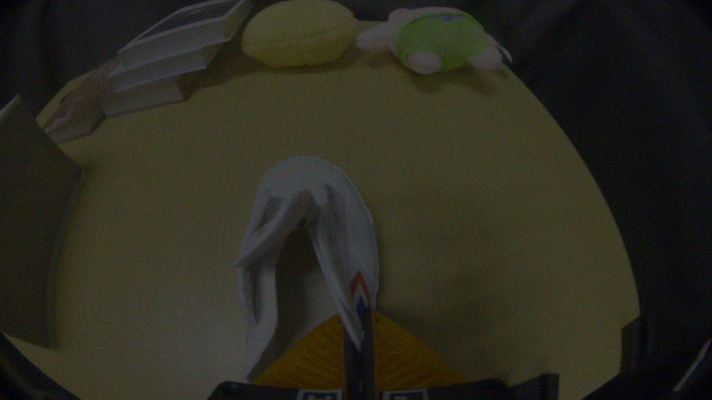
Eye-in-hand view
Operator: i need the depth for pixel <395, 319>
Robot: The depth of pixel <395, 319> is 194 mm.
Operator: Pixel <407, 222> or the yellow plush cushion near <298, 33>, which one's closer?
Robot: Looking at the yellow plush cushion near <298, 33> and pixel <407, 222>, what sits nearer the lens is pixel <407, 222>.
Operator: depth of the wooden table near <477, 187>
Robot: The distance between the lens and the wooden table near <477, 187> is 270 mm.
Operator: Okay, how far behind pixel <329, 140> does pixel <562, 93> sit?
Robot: Behind pixel <329, 140>, at a greater camera distance, sits pixel <562, 93>, by 267 mm.
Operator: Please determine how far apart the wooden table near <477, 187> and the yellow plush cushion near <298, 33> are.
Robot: The straight-line distance between the wooden table near <477, 187> and the yellow plush cushion near <298, 33> is 316 mm.
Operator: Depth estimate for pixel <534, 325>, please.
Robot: Pixel <534, 325> lies at roughly 189 mm from the camera.
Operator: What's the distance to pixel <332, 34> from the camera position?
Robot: Pixel <332, 34> appears at a camera distance of 326 mm.
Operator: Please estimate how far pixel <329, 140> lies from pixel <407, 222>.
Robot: Pixel <407, 222> lies at a distance from pixel <329, 140> of about 132 mm.
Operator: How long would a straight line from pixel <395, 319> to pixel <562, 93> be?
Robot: The Euclidean distance from pixel <395, 319> to pixel <562, 93> measures 781 mm.
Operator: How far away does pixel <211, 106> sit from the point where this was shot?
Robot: The camera depth at pixel <211, 106> is 320 mm.
